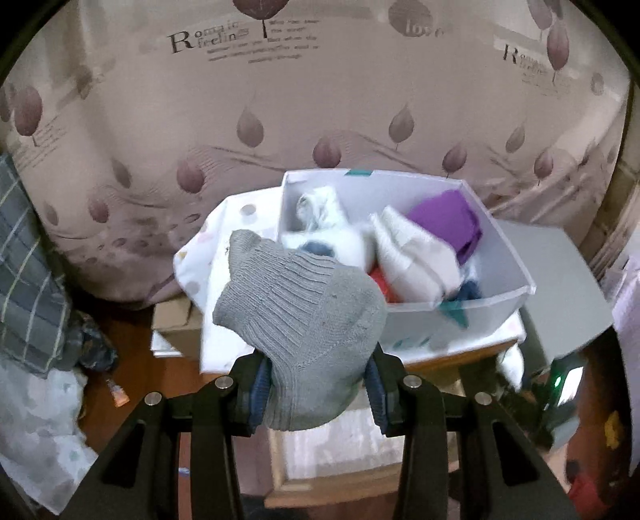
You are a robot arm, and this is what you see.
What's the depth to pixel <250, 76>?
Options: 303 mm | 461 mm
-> 303 mm
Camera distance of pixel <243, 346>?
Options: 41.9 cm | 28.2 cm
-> 28.2 cm
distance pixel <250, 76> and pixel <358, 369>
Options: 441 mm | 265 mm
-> 441 mm
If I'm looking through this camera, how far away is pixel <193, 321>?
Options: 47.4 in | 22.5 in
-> 22.5 in
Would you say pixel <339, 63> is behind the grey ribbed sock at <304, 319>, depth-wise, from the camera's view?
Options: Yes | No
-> Yes
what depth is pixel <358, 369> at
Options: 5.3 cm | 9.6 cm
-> 9.6 cm
